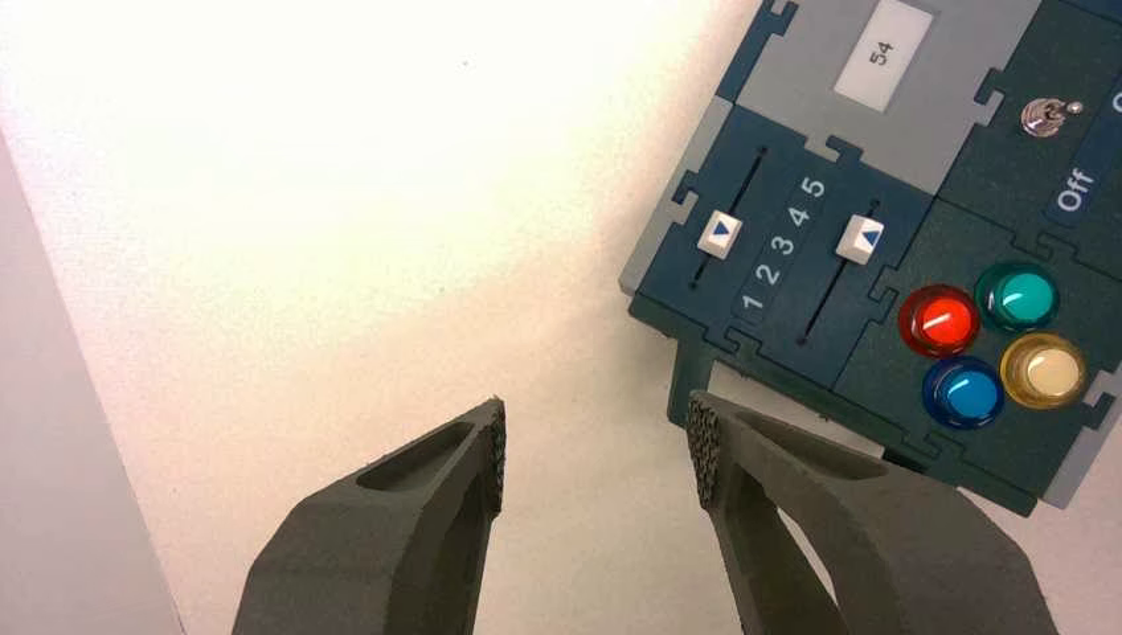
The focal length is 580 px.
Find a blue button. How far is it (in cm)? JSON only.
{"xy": [963, 396], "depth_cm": 24.2}
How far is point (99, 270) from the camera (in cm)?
40.5
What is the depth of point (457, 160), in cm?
37.1
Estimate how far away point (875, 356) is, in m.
0.255
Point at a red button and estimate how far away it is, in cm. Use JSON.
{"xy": [937, 311], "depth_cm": 24.3}
